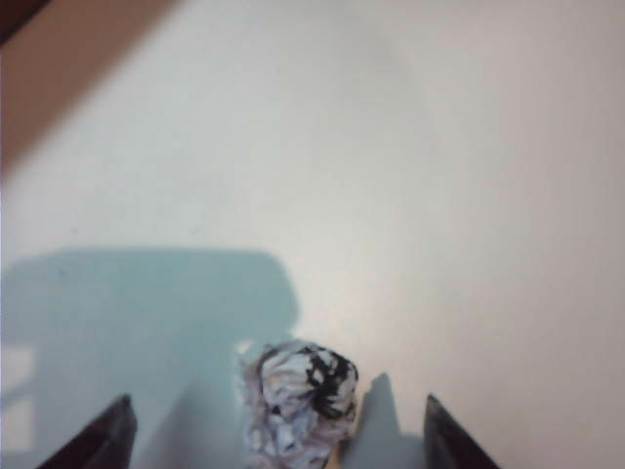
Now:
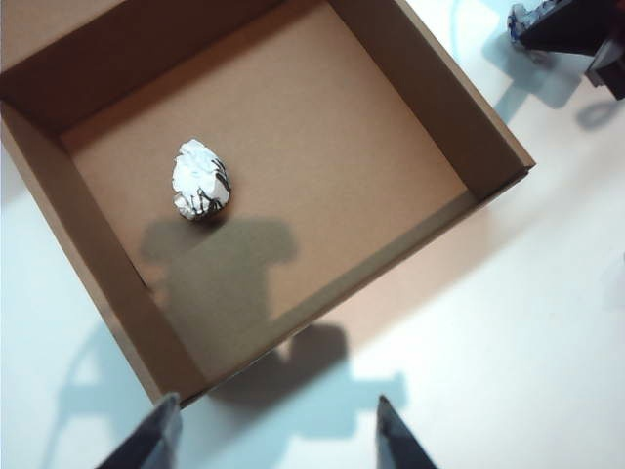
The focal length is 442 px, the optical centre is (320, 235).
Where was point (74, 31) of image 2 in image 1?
out of view
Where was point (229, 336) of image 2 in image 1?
out of view
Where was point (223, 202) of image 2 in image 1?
out of view
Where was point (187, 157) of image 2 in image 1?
out of view
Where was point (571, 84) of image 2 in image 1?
out of view
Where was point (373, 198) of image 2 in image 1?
out of view
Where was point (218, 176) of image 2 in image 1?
out of view
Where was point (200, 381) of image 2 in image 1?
out of view
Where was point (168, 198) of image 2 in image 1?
out of view
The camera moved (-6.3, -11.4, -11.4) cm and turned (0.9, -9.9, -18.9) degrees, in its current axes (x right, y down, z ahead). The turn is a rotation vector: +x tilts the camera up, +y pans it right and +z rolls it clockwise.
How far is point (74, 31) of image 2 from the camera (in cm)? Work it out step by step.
Same point in image 1: out of view, so can't triangulate
Depth ≈ 22.8 cm
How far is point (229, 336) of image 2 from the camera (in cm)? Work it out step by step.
Same point in image 1: out of view, so can't triangulate
Depth ≈ 25.7 cm
